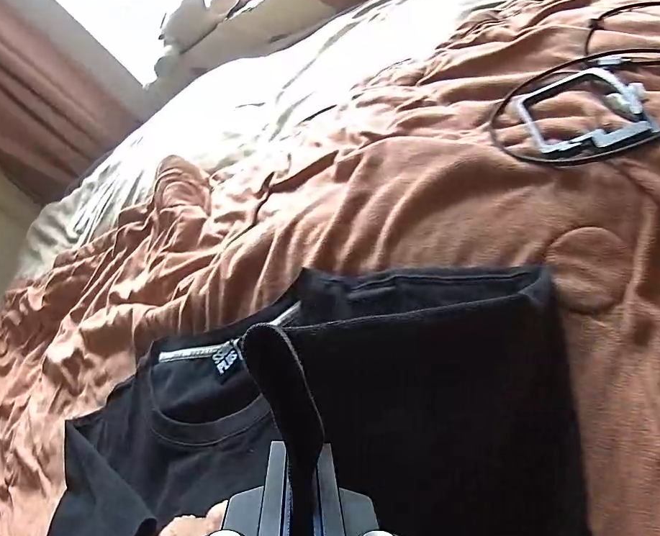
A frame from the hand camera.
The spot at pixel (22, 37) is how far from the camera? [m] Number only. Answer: 1.091
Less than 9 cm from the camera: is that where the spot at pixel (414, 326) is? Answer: No
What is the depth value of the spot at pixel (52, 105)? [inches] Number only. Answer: 48.6
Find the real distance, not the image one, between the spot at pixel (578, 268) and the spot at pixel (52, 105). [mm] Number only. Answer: 1536
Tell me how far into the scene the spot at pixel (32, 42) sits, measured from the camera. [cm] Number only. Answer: 111.8
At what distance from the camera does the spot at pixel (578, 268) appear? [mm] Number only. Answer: 254
